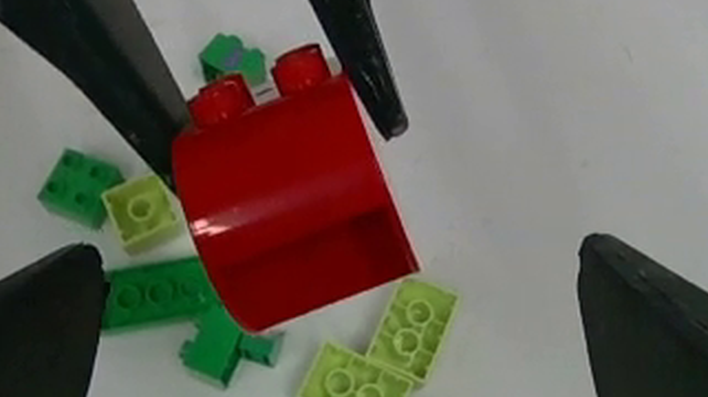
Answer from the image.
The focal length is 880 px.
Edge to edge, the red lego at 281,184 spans 31 mm.
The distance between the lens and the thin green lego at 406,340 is 430 mm.
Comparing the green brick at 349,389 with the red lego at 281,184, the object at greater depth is the green brick.
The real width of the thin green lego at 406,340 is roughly 32 mm.
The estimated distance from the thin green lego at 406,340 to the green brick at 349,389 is 37 mm.
